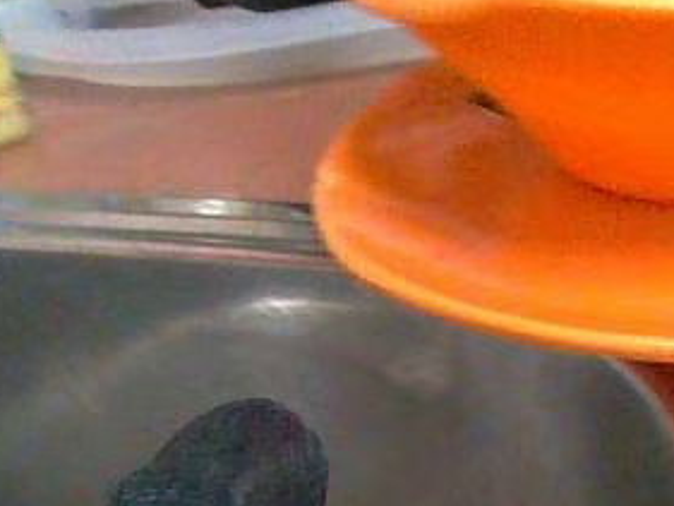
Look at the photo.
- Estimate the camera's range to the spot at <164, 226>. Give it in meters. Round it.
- Estimated at 0.31 meters.
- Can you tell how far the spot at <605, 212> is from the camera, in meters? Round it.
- It's roughly 0.22 meters from the lens.
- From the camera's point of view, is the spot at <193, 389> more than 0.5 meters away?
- No.
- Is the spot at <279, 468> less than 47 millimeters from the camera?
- No.
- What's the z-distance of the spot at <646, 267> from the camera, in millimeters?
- Maybe 195 millimeters.
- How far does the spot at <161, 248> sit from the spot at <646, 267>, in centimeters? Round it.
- 15 centimeters
